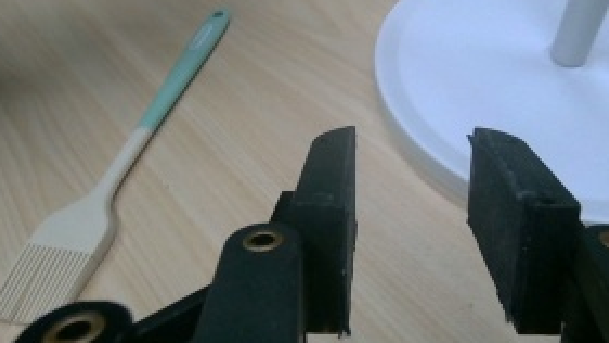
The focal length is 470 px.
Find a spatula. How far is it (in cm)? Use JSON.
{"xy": [70, 242], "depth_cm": 19.4}
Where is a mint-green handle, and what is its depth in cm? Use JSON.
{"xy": [204, 42], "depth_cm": 27.8}
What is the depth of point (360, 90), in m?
0.256
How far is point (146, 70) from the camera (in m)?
0.273
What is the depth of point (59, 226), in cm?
19.8
